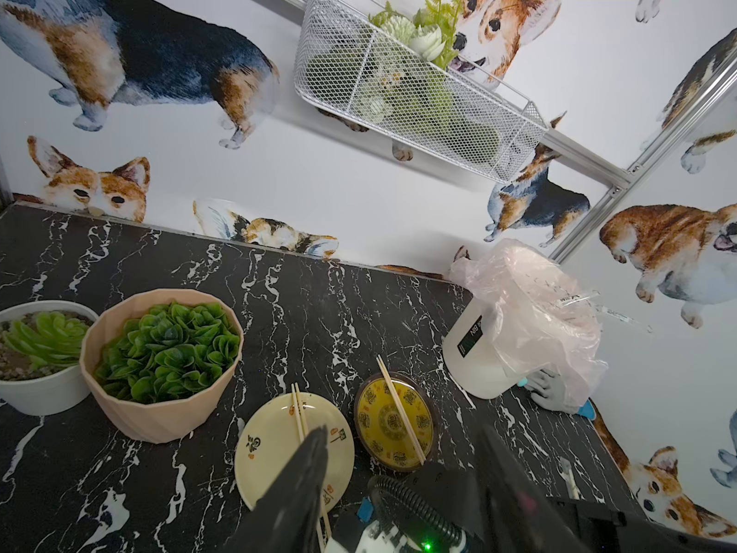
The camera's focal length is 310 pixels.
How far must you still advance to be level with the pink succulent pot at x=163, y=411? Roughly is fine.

roughly 14 centimetres

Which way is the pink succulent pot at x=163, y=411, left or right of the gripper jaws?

left

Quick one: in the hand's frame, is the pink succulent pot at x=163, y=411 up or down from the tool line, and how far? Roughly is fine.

15 centimetres down

